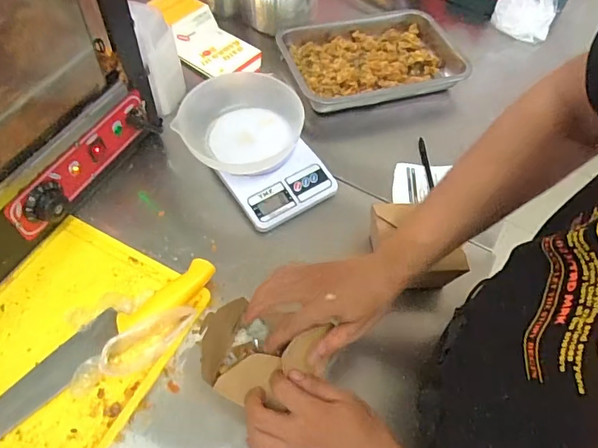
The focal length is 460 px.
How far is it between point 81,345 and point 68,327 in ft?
0.10

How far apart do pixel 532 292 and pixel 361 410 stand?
0.26 m

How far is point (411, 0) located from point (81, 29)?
2.286 feet

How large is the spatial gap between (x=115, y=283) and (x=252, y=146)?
257 mm

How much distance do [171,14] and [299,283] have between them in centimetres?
63.7

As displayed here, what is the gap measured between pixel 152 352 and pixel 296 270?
0.19 m

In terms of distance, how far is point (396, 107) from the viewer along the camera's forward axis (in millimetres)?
809

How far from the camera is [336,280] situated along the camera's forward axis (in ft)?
1.51

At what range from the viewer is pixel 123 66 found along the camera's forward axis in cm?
58.3

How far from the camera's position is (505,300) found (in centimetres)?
55.0

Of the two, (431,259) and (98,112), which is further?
(98,112)

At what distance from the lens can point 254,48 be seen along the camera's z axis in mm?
815

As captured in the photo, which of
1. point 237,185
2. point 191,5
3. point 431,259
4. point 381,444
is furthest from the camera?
point 191,5

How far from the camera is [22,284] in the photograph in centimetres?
56.1

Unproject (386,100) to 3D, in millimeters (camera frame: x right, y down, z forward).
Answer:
(148, -209, 779)

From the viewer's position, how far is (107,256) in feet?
1.94

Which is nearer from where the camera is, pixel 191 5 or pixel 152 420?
pixel 152 420

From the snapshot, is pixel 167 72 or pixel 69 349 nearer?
pixel 69 349

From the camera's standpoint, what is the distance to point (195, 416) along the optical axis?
0.51 m

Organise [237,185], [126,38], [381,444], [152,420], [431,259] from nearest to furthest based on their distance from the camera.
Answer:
[381,444]
[431,259]
[152,420]
[126,38]
[237,185]

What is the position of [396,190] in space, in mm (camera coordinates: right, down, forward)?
(149, -51, 708)

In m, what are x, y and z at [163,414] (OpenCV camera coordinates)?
(-0.148, 0.209, 0.506)

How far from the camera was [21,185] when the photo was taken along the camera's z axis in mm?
512
